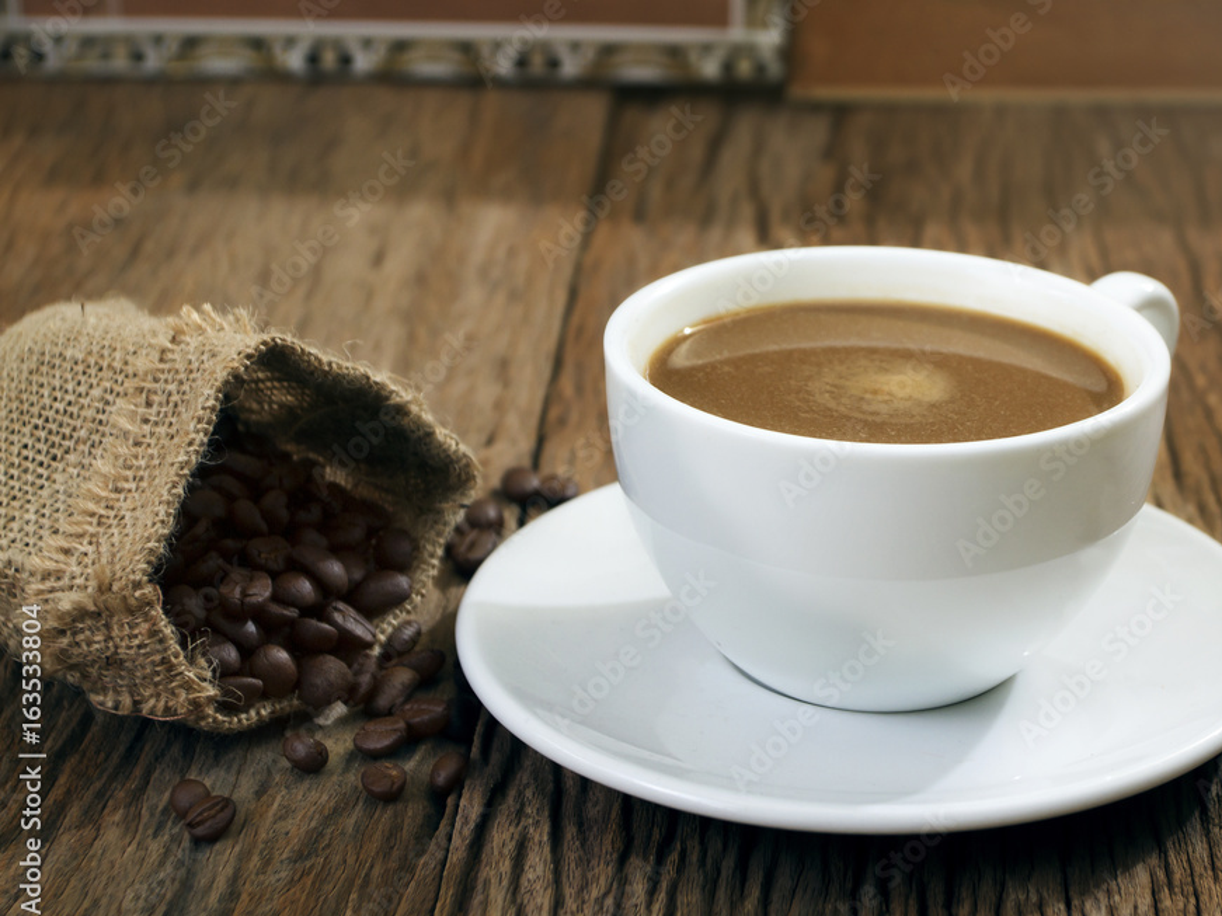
length estimate for the coffee crema surface at x=885, y=372: 90 millimetres.
closer to camera (the white coffee cup at x=887, y=512 vs the coffee cup handle at x=1145, y=302): The white coffee cup.
the white saucer at x=862, y=760 range from camera: 350 millimetres.
the pile of coffee beans at x=281, y=573 width, estimated: 59 millimetres.
